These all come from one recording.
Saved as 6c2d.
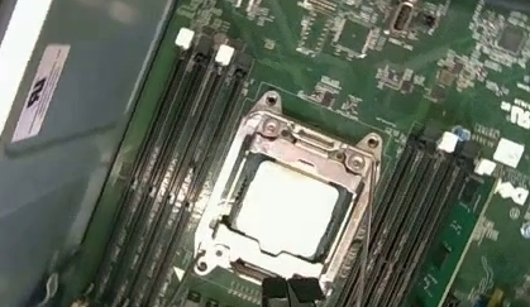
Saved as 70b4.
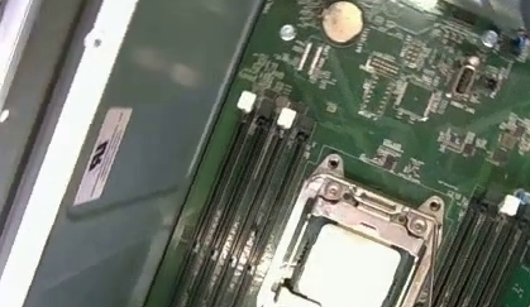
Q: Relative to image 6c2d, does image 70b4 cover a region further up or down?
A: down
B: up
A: B
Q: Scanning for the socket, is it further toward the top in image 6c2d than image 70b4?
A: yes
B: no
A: A
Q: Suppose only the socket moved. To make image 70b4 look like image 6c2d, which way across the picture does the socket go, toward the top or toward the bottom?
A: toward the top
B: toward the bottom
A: A
